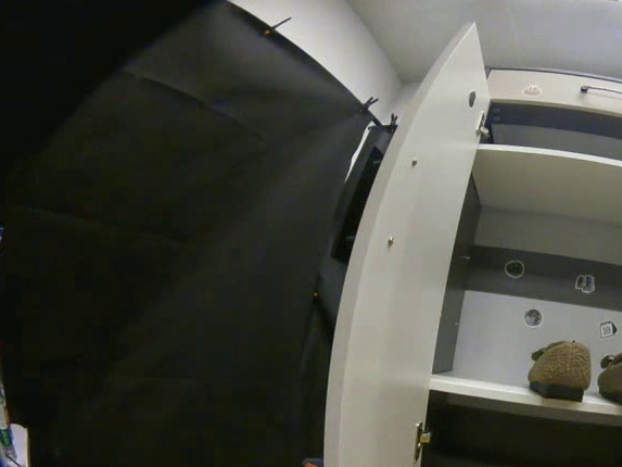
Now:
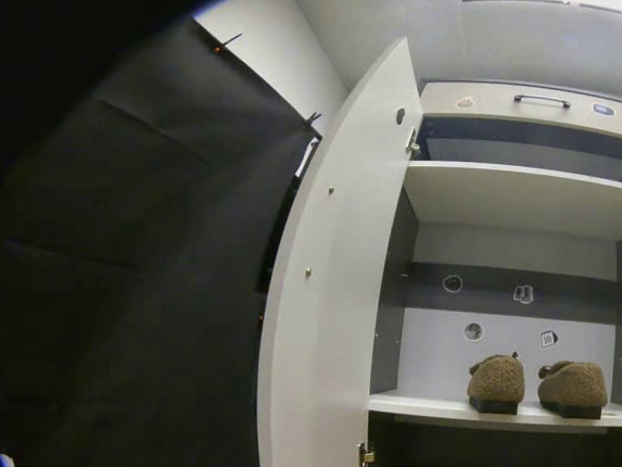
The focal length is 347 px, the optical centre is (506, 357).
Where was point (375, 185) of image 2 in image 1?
[447, 165]
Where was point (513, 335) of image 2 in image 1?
[573, 323]
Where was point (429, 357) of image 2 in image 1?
[487, 341]
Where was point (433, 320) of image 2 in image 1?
[493, 304]
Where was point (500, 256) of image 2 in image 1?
[564, 245]
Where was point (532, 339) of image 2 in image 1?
[591, 329]
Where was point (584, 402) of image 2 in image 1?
out of view
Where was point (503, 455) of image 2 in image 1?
[555, 444]
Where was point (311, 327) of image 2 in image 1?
[386, 301]
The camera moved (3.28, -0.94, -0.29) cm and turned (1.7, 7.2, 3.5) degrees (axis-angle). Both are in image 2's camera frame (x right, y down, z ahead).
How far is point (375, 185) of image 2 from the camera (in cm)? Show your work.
In image 1: (447, 165)
Lens distortion: too large to triangulate
Depth by eye ≈ 37.2 cm
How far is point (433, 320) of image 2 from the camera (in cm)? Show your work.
In image 1: (493, 304)
Lens distortion: too large to triangulate
Depth by eye ≈ 76.4 cm
